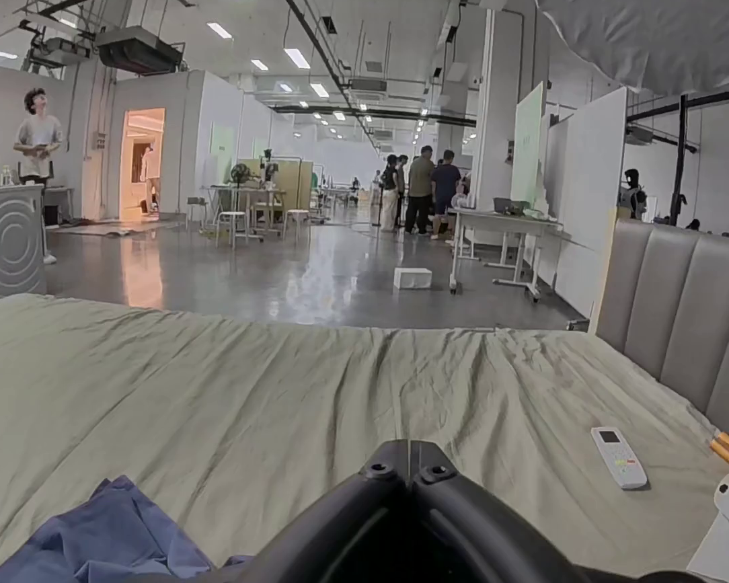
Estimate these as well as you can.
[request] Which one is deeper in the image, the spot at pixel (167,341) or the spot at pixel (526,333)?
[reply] the spot at pixel (526,333)
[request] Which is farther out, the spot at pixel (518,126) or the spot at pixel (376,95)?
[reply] the spot at pixel (376,95)
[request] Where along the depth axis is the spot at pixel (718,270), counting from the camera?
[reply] 51.9 cm
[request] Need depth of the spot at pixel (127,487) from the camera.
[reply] 37.9 cm
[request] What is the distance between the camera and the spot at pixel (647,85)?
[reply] 82.7 cm
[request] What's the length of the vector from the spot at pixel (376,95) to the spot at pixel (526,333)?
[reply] 762.0 cm
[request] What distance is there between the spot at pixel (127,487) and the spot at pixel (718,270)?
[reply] 102.6 cm
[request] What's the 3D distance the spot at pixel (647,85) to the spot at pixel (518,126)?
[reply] 372.6 cm
